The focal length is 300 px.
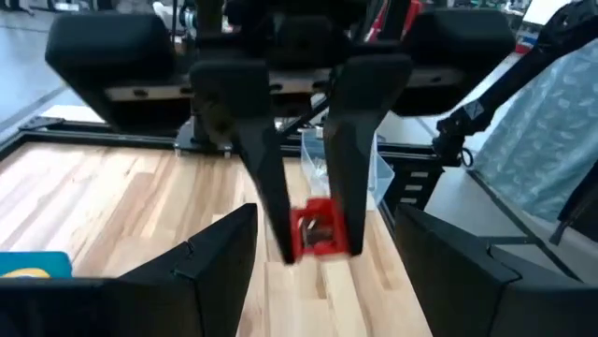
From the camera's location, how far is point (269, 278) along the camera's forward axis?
0.443m

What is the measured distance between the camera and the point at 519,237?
193.6 centimetres

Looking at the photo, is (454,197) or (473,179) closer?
(454,197)

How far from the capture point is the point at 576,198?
1.940m

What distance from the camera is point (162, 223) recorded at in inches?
19.80

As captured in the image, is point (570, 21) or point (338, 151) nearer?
point (338, 151)

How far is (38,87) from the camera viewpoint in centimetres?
264.6

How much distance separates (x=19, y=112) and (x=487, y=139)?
12.114 feet

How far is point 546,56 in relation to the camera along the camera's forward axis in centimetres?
60.4

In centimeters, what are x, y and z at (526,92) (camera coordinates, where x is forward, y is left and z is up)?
(215.1, -161.7, 56.7)

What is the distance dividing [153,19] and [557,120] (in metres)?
2.564

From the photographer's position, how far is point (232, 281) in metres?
0.079

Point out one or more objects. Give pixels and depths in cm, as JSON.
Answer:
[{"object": "stapler", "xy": [317, 229], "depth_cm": 11.6}]

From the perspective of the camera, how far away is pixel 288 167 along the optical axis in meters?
0.700

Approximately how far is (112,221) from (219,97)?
0.477 meters

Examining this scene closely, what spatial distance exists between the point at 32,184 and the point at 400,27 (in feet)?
2.434

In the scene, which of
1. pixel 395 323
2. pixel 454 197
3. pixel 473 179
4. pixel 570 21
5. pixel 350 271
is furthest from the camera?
pixel 473 179

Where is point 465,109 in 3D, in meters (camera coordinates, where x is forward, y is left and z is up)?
(0.720, -0.393, 0.149)
